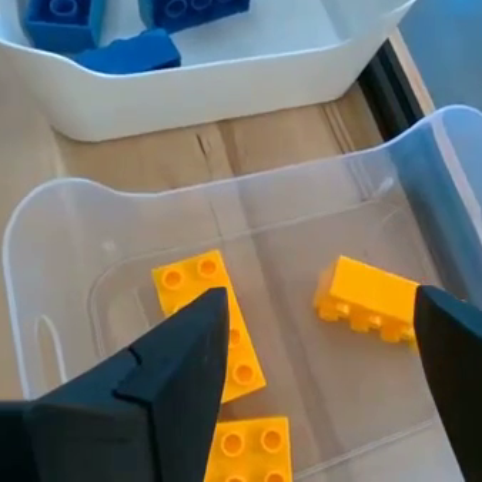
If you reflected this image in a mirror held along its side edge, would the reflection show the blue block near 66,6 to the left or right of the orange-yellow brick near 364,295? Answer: right
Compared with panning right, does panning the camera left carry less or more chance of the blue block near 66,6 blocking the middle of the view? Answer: more
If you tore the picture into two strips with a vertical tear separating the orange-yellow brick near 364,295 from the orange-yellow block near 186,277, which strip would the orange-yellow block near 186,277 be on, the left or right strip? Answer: left
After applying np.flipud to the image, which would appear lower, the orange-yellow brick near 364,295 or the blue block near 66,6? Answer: the blue block
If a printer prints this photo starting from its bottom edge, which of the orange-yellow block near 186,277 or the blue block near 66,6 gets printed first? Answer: the orange-yellow block
